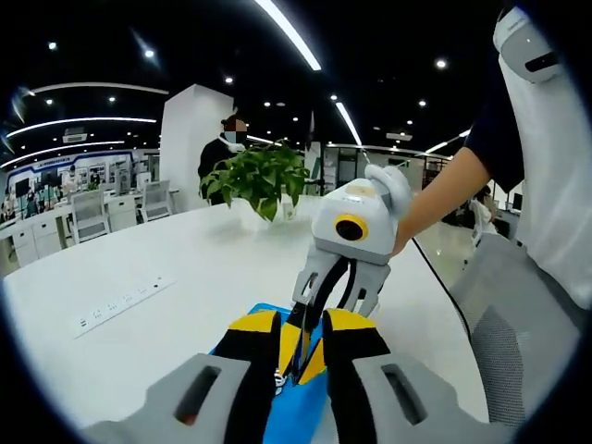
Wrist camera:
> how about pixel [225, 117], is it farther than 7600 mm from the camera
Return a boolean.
false
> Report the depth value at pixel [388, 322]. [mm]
Pixel [388, 322] sits about 266 mm away.
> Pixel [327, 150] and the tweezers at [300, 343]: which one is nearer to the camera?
The tweezers at [300, 343] is closer.
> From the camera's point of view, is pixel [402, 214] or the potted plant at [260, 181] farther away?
The potted plant at [260, 181], by depth.
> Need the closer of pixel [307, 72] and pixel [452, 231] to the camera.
Pixel [307, 72].
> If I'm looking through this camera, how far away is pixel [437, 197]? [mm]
211 mm from the camera.
